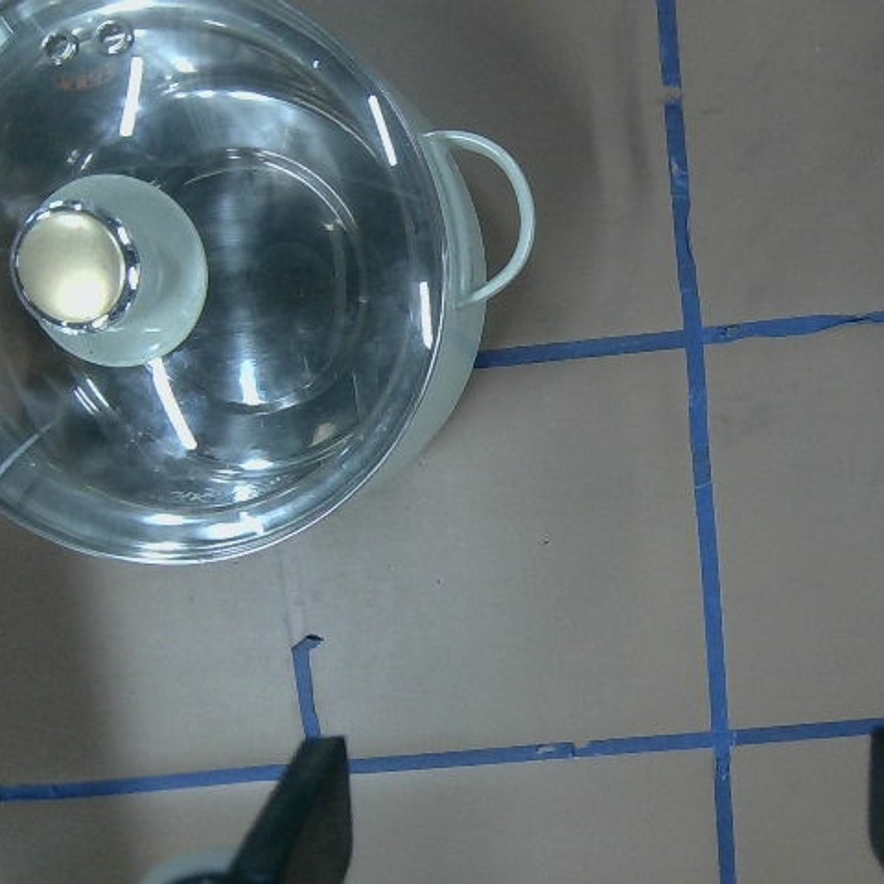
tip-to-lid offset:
Left: 0.148 m / up: 0.103 m / forward: 0.146 m.
